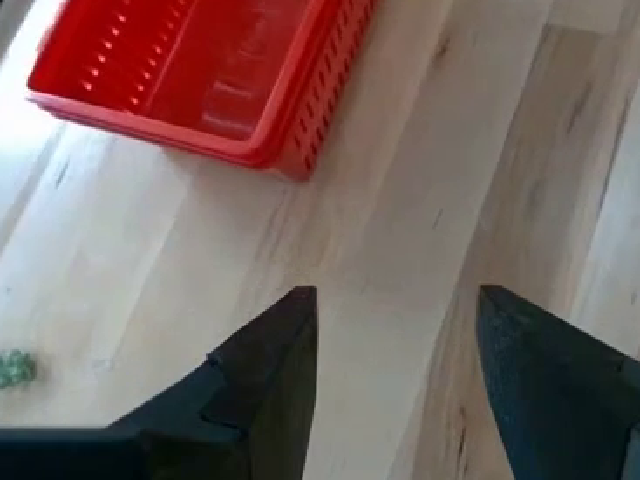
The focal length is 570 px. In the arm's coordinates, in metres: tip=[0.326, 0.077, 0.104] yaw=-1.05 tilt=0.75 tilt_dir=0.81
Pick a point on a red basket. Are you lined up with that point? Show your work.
Red basket: at (203, 44)
Where the gripper would land if it went straight down: (460, 372)
Offset right in the image ≈ -0.114 m
Offset up in the image ≈ 0.159 m
Image right, in the arm's axes = (cos(yaw), sin(yaw)) = (cos(-1.05), sin(-1.05)) = (0.498, -0.867)
Image up, in the arm's axes = (-sin(yaw), cos(yaw)) = (0.867, 0.498)
Move = offset right × image right + offset up × image up = -0.114 × (0.498, -0.867) + 0.159 × (0.867, 0.498) = (0.081, 0.178) m
New position = tip + move = (0.326, 0.077) + (0.081, 0.178) = (0.407, 0.255) m
Distance to move = √(0.081² + 0.178²) = 0.196 m
Lined up (within 0.02 m)? 0.196 ≥ 0.02, so no
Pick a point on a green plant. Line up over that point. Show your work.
Green plant: at (2, 370)
Where the gripper would land if it went straight down: (460, 372)
Offset right in the image ≈ -0.209 m
Offset up in the image ≈ 0.003 m
Image right, in the arm's axes = (cos(yaw), sin(yaw)) = (cos(-1.05), sin(-1.05)) = (0.498, -0.867)
Image up, in the arm's axes = (-sin(yaw), cos(yaw)) = (0.867, 0.498)
Move = offset right × image right + offset up × image up = -0.209 × (0.498, -0.867) + 0.003 × (0.867, 0.498) = (-0.101, 0.183) m
New position = tip + move = (0.326, 0.077) + (-0.101, 0.183) = (0.225, 0.260) m
Distance to move = √((-0.101)² + 0.183²) = 0.209 m
Lined up before moving (within 0.02 m)? 0.209 ≥ 0.02, so no
